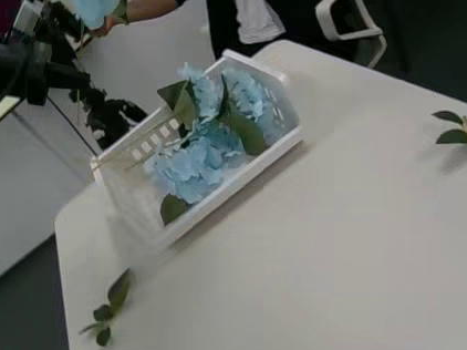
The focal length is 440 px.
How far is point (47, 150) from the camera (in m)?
2.384
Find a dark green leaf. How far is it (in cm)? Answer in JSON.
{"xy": [170, 207], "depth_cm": 81.7}
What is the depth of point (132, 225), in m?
0.733
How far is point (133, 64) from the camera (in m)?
2.376
